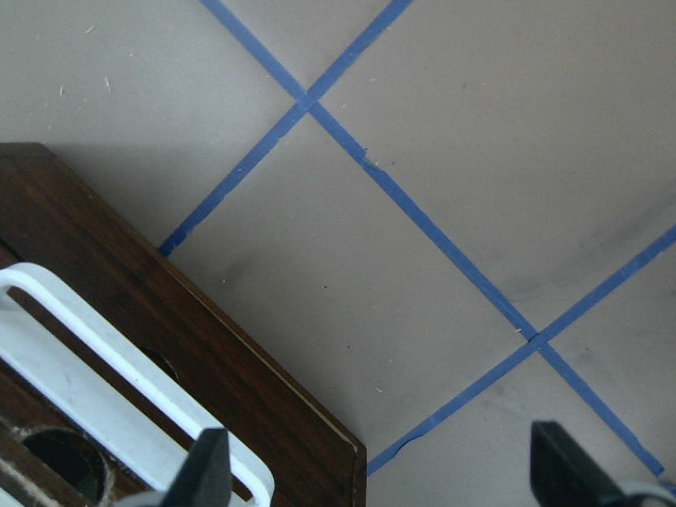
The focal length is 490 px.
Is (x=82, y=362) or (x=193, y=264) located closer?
(x=82, y=362)

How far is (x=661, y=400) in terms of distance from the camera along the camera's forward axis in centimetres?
37.1

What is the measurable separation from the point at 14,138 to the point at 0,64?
5.2cm

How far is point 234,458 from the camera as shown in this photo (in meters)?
0.229

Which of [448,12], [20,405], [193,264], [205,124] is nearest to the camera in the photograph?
[20,405]

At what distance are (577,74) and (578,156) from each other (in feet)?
0.176

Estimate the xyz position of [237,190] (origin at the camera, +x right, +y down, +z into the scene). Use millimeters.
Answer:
(-74, -46, 361)

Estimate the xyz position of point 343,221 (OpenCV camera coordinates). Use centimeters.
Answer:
(0.4, -2.3, 35.9)

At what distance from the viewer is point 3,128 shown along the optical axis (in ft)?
1.206

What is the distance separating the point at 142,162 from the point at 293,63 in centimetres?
13.2

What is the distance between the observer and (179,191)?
365 mm

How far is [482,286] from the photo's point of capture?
0.362m

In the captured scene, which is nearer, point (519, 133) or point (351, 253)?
point (519, 133)

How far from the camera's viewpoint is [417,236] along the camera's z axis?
0.357 meters

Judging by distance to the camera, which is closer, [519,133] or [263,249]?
[519,133]

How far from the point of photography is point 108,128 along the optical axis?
35.8 centimetres

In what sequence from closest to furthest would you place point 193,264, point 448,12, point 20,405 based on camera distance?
point 20,405
point 448,12
point 193,264

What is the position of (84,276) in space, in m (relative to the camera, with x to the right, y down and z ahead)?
(-0.149, 0.014, 0.292)

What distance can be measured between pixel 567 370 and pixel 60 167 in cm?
40.4

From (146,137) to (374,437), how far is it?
291 mm

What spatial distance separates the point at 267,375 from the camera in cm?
36.6

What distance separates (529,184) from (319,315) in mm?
180

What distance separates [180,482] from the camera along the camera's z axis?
0.374 ft
